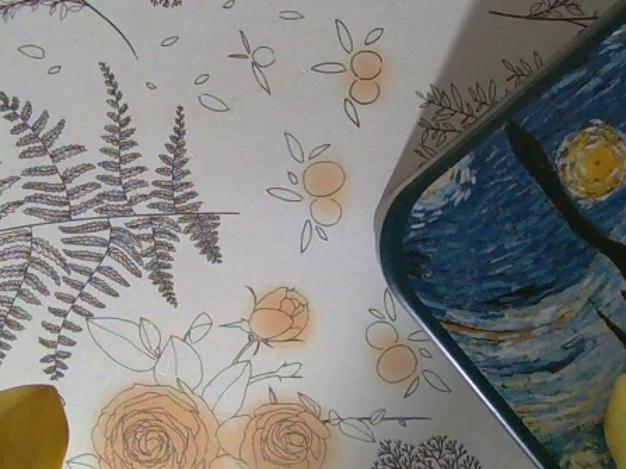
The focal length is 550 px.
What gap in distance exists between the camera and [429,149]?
16.5cm

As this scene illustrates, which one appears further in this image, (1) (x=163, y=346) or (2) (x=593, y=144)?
(1) (x=163, y=346)

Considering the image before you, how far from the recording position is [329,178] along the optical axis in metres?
0.168

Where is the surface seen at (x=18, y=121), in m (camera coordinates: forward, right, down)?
(0.172, -0.093, -0.036)

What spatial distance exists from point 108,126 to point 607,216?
143 millimetres

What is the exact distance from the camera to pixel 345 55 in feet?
0.540

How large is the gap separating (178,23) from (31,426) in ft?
0.407

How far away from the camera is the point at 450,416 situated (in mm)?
170

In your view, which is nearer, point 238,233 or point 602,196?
point 602,196

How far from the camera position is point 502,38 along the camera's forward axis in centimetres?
16.2

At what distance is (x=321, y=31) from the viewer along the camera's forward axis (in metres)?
0.165

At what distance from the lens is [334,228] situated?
0.553 ft

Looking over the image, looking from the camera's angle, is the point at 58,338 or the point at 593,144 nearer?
the point at 593,144

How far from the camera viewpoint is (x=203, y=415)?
0.175 metres

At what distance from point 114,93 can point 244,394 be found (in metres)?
0.103

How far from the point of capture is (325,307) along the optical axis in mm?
170

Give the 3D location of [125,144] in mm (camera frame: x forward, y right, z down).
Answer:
(171, -59, -28)

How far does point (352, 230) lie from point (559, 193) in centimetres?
6.3

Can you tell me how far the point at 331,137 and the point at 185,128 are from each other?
0.045 meters

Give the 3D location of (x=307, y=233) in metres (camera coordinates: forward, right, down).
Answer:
(0.169, -0.002, -0.001)
